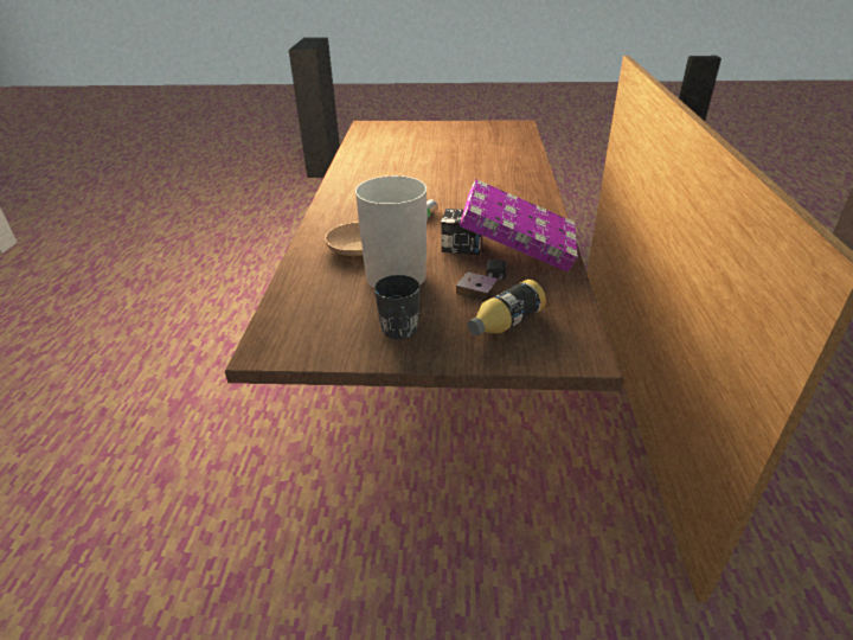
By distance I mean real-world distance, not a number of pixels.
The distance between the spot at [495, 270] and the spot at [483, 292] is 9 centimetres.
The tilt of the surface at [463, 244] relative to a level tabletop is 90°.
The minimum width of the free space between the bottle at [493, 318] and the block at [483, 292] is 4 centimetres.
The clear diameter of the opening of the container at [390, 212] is 13 centimetres.
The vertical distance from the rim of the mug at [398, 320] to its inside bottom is 9 centimetres.
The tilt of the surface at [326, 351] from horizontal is 0°.
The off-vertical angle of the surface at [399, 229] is 1°.
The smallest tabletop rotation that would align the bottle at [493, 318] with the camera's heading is 50°.
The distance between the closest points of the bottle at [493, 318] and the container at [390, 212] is 17 centimetres.
